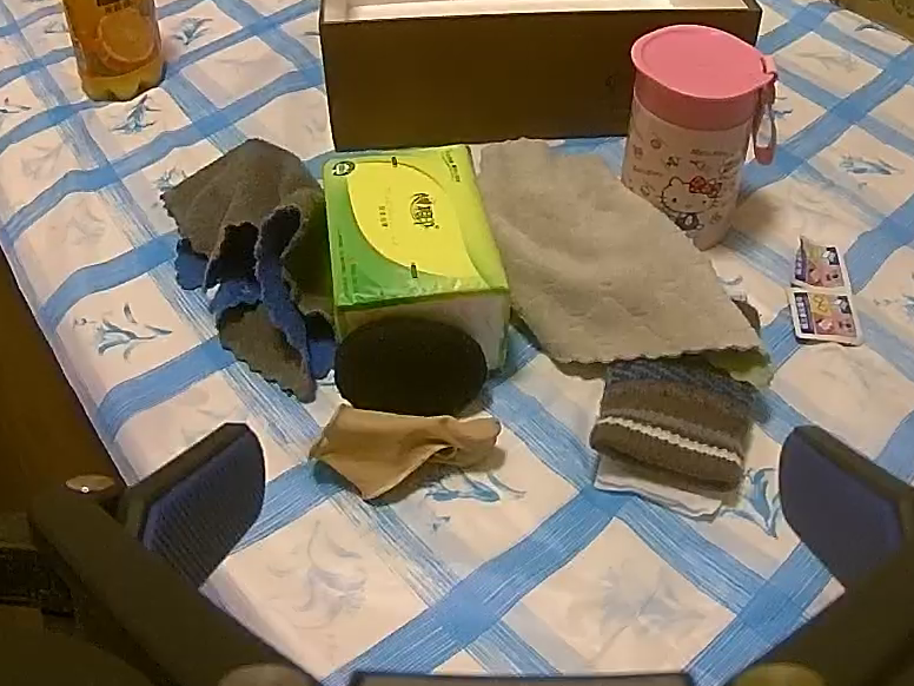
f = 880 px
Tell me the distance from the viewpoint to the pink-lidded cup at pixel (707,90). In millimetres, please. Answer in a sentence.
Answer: The camera is separated from the pink-lidded cup at pixel (707,90) by 546 mm.
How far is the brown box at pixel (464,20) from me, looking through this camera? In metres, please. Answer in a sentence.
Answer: The brown box at pixel (464,20) has a depth from the camera of 0.634 m.
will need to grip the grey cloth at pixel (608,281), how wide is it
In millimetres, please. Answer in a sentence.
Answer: Width-wise, the grey cloth at pixel (608,281) comes in at 115 mm.
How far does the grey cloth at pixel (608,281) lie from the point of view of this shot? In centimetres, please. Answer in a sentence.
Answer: In this image, the depth of the grey cloth at pixel (608,281) is roughly 54.6 cm.
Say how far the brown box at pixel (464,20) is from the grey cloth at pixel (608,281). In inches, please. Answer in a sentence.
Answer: The distance of the brown box at pixel (464,20) from the grey cloth at pixel (608,281) is about 8.9 in.
